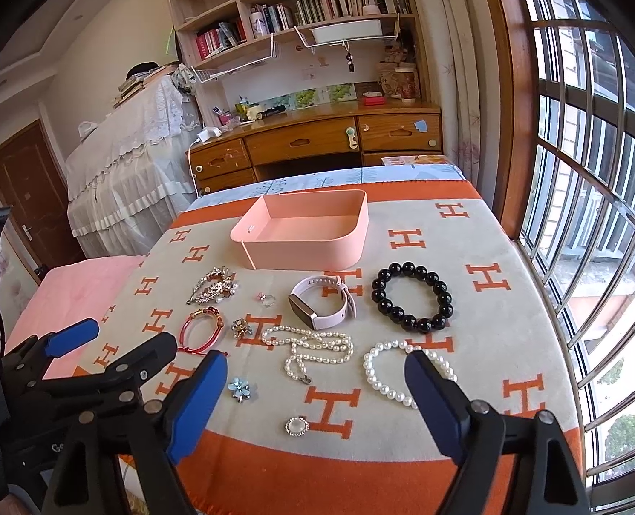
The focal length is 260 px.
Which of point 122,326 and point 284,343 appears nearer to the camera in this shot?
point 284,343

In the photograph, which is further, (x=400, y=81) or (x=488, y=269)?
(x=400, y=81)

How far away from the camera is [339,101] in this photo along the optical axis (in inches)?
52.11

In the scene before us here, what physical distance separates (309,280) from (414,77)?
1.124m

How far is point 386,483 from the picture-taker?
129 mm

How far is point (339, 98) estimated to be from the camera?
4.312 ft

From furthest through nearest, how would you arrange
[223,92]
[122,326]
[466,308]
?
1. [223,92]
2. [122,326]
3. [466,308]

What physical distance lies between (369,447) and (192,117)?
5.259 feet

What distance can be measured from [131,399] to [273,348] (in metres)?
0.184

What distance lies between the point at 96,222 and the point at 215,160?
1126 millimetres

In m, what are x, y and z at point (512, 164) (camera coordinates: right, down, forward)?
(0.615, -0.315, 0.617)

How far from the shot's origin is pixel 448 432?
0.062 meters

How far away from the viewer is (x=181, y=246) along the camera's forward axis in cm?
46.4

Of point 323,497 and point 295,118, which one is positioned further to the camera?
point 295,118

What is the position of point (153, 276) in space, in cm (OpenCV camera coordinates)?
(-30.0, 2.8, 40.9)

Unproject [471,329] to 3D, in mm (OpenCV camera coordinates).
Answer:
(148, 66, 212)

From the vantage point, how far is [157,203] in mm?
1224

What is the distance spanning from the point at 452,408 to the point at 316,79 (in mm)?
1614

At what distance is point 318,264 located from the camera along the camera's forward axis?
0.315 m

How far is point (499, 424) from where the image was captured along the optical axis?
53 millimetres

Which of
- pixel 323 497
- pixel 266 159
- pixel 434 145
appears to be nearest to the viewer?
pixel 323 497

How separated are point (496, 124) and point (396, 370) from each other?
886mm

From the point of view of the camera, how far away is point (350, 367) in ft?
0.700
